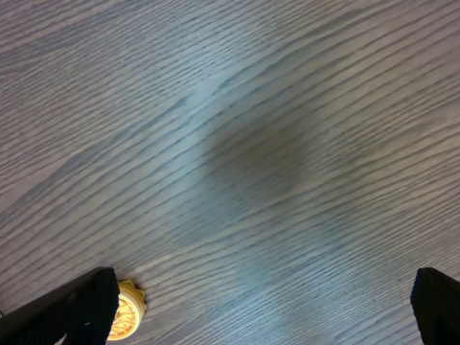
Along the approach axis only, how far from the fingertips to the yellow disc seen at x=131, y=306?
0.131 meters.
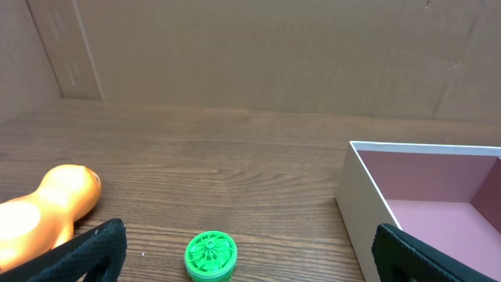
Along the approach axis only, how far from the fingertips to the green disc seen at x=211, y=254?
0.100 meters.
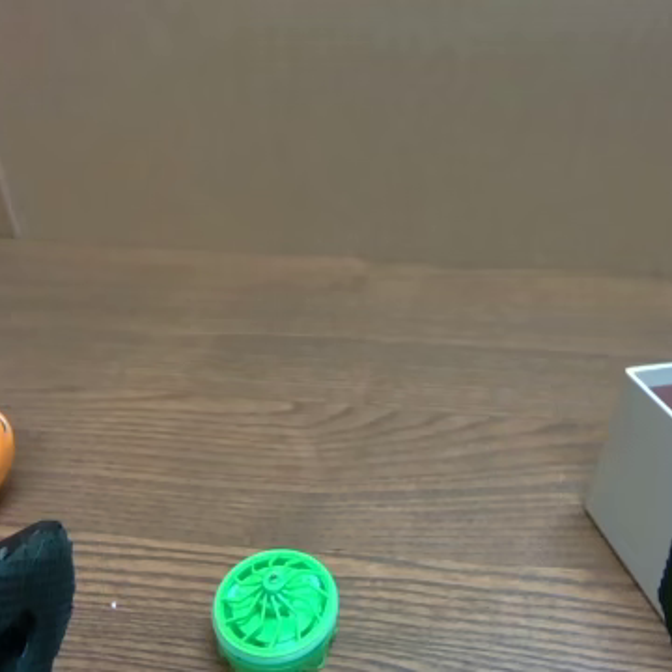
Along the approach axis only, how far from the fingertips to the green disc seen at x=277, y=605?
0.099 meters.
